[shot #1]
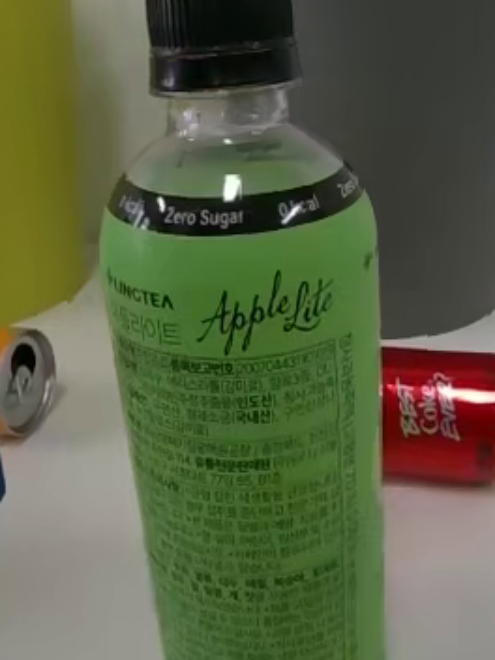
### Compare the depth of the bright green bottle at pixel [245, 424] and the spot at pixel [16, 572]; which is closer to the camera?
The bright green bottle at pixel [245, 424].

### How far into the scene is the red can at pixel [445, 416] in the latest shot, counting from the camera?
About 0.292 metres.

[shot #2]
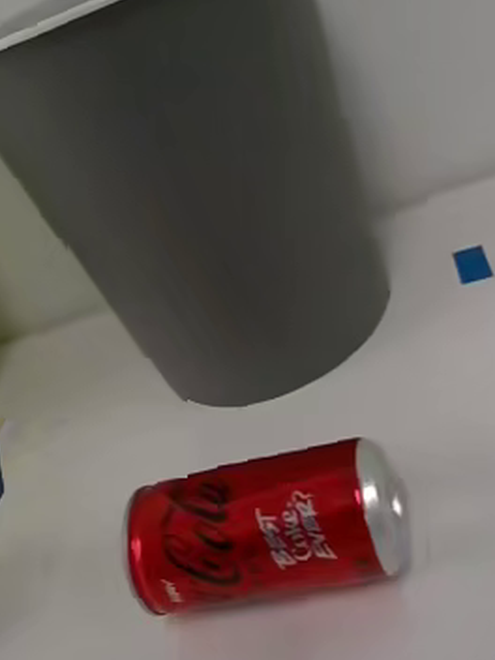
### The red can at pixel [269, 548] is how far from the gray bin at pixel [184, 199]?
About 0.158 metres.

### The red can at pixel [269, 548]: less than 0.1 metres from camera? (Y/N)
N.

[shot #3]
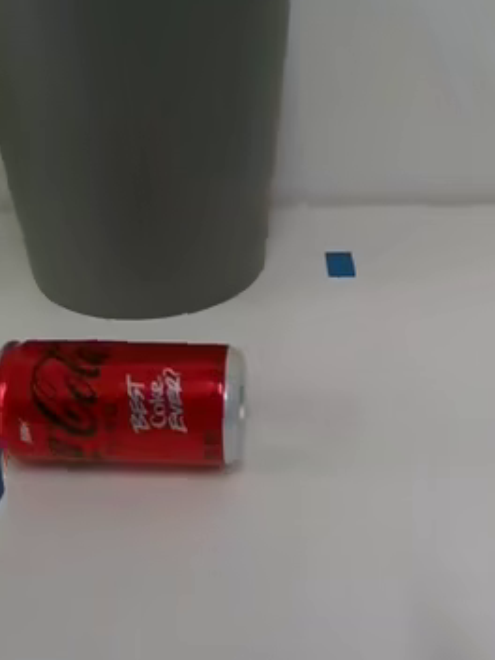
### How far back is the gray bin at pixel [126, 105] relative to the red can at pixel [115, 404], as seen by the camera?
About 0.057 metres.

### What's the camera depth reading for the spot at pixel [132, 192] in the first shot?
About 0.147 metres.

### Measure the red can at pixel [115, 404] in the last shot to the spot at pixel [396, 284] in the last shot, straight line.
About 0.237 metres.

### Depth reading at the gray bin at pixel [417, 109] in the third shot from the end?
About 0.364 metres.

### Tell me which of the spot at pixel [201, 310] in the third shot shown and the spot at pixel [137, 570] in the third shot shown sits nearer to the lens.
The spot at pixel [137, 570] in the third shot shown.

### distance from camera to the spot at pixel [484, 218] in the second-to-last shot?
About 0.480 metres.

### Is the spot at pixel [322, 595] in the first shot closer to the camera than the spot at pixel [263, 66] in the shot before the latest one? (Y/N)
Y.

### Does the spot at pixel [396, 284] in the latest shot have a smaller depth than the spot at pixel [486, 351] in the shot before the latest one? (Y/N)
N.

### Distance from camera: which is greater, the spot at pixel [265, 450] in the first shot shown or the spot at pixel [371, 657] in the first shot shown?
The spot at pixel [371, 657] in the first shot shown.

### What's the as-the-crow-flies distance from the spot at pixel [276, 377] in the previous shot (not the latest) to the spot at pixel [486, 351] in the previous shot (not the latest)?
About 0.113 metres.

